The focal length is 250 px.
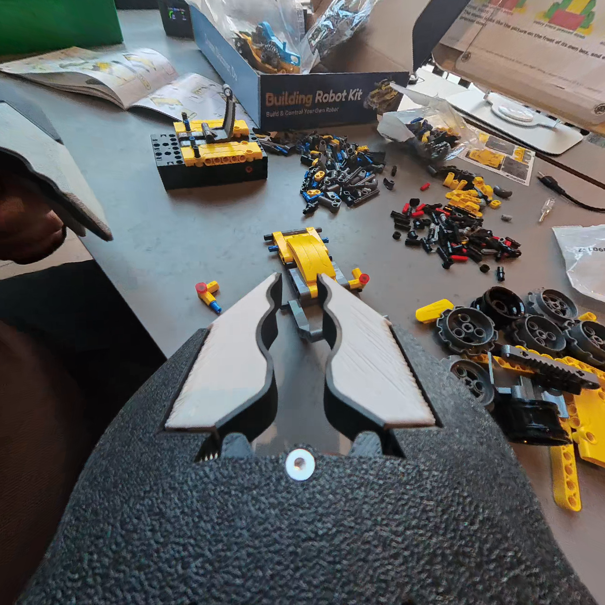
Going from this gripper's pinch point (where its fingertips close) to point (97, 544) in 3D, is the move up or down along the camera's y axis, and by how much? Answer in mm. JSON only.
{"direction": "down", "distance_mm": 54}

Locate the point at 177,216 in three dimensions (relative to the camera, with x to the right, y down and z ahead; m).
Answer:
(-0.114, -0.079, 0.233)

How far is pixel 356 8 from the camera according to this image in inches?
15.18

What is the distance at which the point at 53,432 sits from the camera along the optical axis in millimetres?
198

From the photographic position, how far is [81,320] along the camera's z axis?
288 millimetres

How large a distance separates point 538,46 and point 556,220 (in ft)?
0.84

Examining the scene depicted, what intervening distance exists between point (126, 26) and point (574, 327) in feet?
2.69

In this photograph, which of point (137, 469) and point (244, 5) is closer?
point (137, 469)

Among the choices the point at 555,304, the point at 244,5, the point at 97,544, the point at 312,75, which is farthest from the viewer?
the point at 244,5

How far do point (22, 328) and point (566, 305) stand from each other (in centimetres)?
51.9

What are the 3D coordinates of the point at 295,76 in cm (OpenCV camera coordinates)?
(-0.8, -26.3, 29.6)

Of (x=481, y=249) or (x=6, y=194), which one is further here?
(x=481, y=249)

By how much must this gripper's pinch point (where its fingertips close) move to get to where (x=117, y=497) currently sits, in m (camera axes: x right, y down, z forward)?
(-0.036, 0.052, -0.103)

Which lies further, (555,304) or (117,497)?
(555,304)

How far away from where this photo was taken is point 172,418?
64mm

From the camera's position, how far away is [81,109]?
0.31m

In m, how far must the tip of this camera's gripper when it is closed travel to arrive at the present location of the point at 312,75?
0.30

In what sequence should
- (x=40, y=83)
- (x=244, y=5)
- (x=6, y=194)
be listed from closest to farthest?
(x=6, y=194) → (x=40, y=83) → (x=244, y=5)

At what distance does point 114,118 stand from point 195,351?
0.38m

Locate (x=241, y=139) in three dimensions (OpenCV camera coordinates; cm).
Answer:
(-6.4, -17.2, 26.9)

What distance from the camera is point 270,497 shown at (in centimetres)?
4.7

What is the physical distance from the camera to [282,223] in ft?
0.80

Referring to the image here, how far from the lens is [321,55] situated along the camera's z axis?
0.43m

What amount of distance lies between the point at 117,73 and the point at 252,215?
0.28m

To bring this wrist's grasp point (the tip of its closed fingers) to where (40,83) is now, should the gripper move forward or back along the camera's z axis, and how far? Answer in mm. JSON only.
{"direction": "forward", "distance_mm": 173}

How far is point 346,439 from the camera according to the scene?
0.496 feet

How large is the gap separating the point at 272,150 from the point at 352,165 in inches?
3.91
